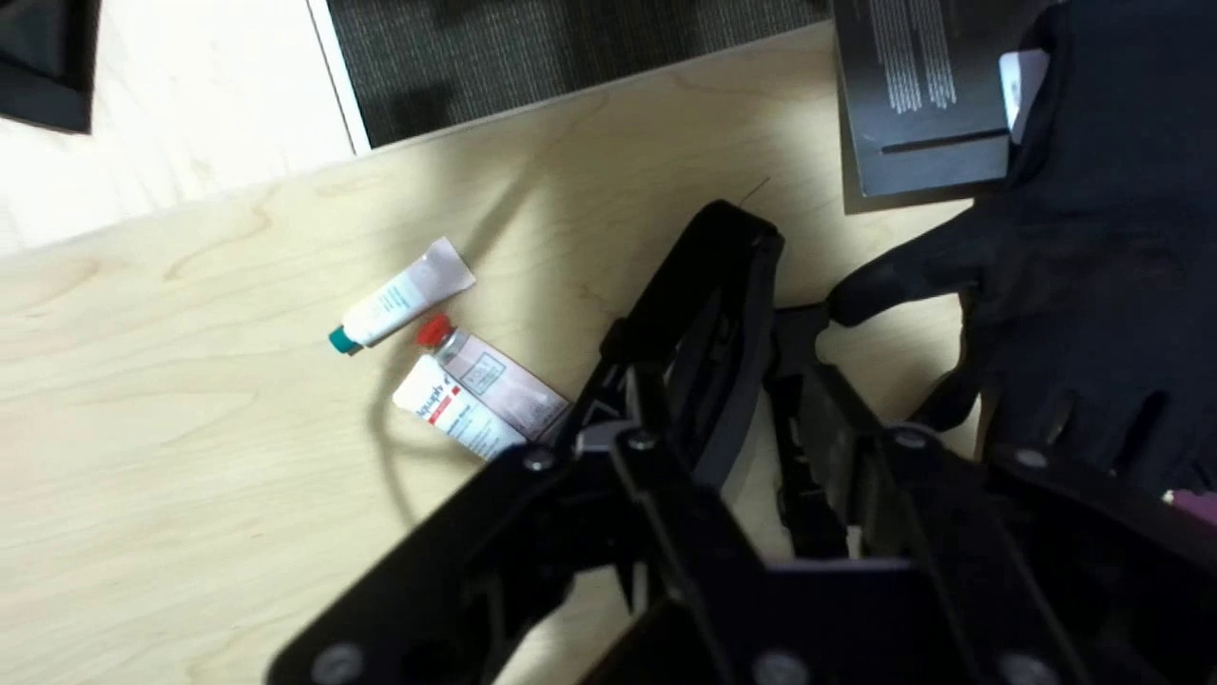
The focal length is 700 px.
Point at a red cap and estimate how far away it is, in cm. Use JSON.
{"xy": [433, 331], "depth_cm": 30.8}
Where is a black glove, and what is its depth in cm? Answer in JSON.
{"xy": [1075, 260], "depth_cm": 27.8}
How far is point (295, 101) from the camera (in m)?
0.370
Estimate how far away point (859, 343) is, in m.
0.329
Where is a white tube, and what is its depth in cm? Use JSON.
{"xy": [437, 277], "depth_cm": 31.4}
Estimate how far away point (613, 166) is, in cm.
30.7
